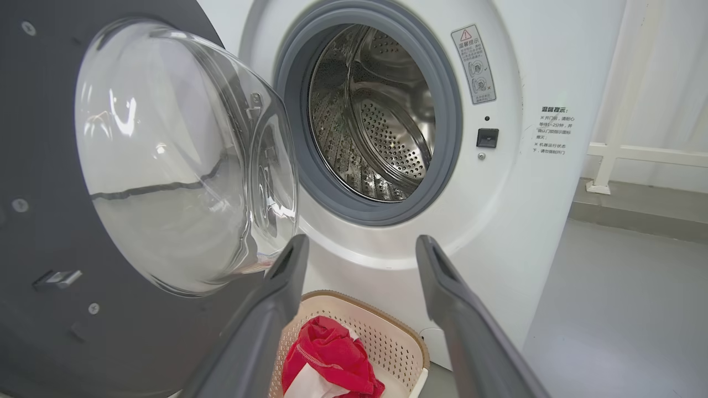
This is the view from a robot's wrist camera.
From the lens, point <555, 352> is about 21 in away.
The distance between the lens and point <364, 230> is 19 in.
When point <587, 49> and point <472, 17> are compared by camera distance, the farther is point <472, 17>.
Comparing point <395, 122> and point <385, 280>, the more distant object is point <395, 122>.
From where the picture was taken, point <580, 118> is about 10 in away.
